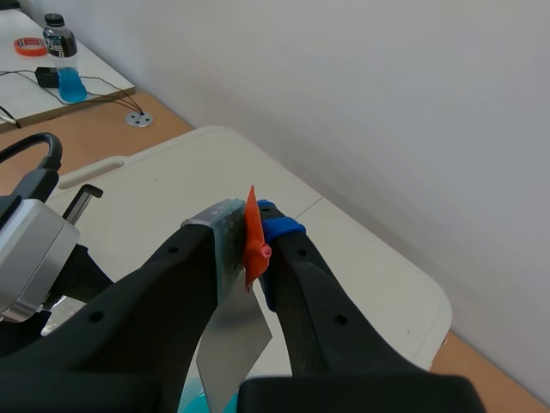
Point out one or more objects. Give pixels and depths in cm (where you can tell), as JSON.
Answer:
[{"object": "plate", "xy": [227, 343]}, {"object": "tape roll", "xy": [33, 45], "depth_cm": 107.2}]

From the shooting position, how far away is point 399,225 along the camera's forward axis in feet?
2.238

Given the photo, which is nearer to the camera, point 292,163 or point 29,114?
point 292,163

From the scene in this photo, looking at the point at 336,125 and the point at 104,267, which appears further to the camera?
the point at 336,125

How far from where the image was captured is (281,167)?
0.624 metres

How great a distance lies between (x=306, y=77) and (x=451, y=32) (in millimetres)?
269

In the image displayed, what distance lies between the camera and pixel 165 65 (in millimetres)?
935

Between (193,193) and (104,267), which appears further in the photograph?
(193,193)

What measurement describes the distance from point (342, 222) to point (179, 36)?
2.103 ft

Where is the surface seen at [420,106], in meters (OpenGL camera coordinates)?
(0.228, 0.160, -0.545)

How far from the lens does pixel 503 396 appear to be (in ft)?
2.139

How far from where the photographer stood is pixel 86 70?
1.057 meters

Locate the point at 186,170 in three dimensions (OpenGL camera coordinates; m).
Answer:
(-0.158, 0.058, -0.571)

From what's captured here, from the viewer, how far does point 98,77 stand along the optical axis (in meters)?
1.042

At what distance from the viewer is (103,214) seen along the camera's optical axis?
480 mm

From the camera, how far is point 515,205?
0.522 m

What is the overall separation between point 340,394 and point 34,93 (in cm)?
117.9

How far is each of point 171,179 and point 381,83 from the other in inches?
15.24
